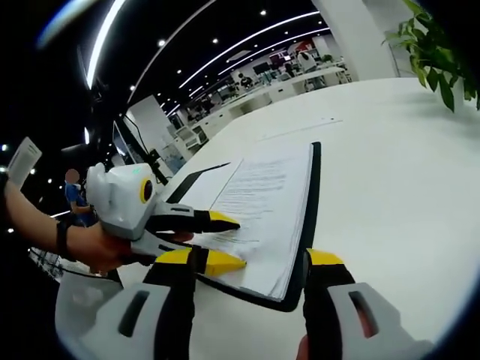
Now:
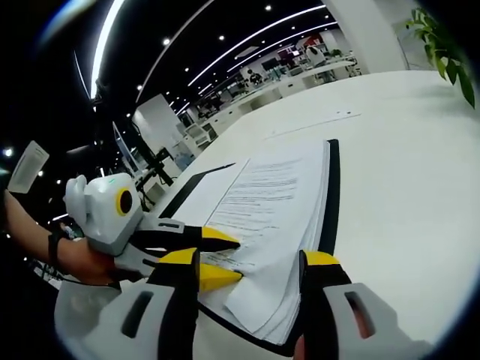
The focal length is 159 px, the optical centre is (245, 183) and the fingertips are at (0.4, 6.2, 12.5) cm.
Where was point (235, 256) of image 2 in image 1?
[237, 235]
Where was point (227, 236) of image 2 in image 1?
[230, 219]
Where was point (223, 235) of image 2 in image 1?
[226, 218]
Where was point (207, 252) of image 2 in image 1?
[212, 233]
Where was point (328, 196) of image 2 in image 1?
[311, 188]
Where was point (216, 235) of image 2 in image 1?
[221, 218]
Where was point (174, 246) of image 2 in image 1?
[184, 228]
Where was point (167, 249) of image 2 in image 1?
[175, 231]
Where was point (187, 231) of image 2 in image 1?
[197, 214]
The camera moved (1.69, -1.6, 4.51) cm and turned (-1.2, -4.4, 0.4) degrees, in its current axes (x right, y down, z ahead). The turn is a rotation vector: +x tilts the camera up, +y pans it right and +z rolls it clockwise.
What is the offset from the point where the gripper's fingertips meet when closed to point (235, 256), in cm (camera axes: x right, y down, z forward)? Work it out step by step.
In image 1: (237, 235)
Lens distortion: too large to triangulate
Depth: about 17.2 cm
Right of the camera: about -1.2 cm
Down from the camera: about 8.6 cm
Offset = (right, down, depth) - fingertips = (-1.2, 8.6, 17.2) - (0.4, 6.2, 12.5) = (-1.6, 2.4, 4.7) cm
If I closed now, would that point be between the fingertips? no
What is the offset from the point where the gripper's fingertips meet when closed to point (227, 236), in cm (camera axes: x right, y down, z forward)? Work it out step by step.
In image 1: (230, 219)
Lens distortion: small
Corrected for the turn = (230, 219) rotated by (1.2, 4.4, -0.4) degrees = (243, 215)
Parallax in y = 215 - 236 = -21 px
Pixels from centre = 215 - 183 = 32 px
Depth = (focal length * move down - pixels from centre * move ahead) / parallax = (159 * (-1.6) - 32 * 4.51) / (-21) = (-254.4 - 144.32) / (-21) = -398.72 / (-21) = 19.0 cm
Right of the camera: about -2.3 cm
Down from the camera: about 6.7 cm
Offset = (right, down, depth) - fingertips = (-2.3, 6.7, 19.0) - (0.4, 6.2, 12.5) = (-2.7, 0.5, 6.5) cm
If I closed now, would that point be between the fingertips? no
